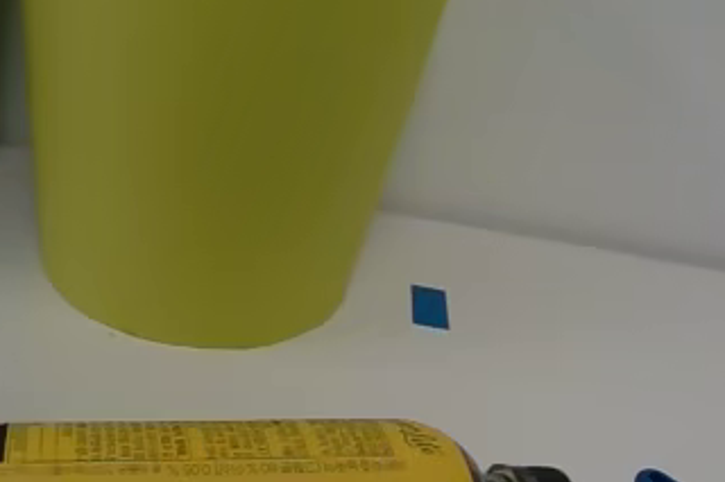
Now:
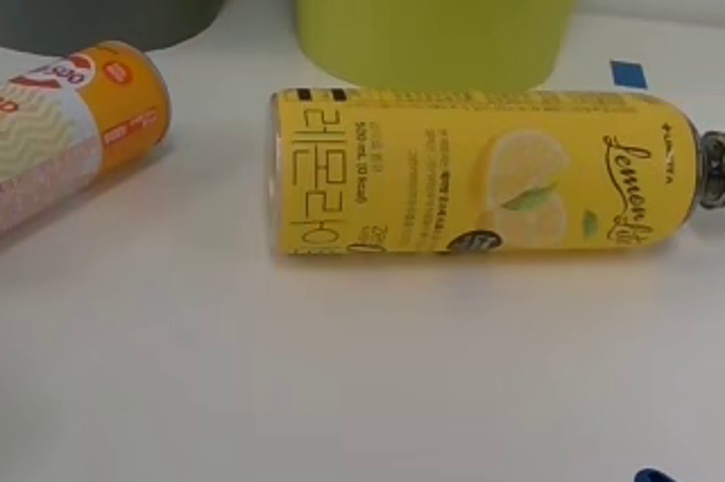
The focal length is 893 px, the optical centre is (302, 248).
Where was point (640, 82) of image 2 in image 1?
[442, 320]
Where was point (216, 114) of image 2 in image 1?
out of view
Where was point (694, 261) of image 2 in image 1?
out of view
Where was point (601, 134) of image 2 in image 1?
out of view
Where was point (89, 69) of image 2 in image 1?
out of view
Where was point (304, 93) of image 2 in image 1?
out of view
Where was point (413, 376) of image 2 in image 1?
out of view
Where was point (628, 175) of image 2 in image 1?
out of view
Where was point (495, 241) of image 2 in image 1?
out of view
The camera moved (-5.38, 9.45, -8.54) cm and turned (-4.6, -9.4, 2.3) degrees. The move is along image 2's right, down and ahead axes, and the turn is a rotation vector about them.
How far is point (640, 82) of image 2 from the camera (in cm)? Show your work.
Match in image 1: (442, 320)
Lens distortion: small
With the camera's turn undone = (442, 320) rotated by (4.6, 9.4, -2.3) degrees = (598, 241)
Shift in y = 241 − 82 = 159 px
Pixels from centre = 241 − 248 = -7 px
Depth = (focal length × move down − pixels from centre × move ahead) / shift = (893 × 9.45 − (-7) × (-8.54)) / 159 = (8438.85 − 59.78) / 159 = 8379.07 / 159 = 52.7 cm
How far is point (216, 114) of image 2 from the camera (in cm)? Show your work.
Match in image 1: out of view, so can't triangulate
Estimated depth ≈ 46.3 cm
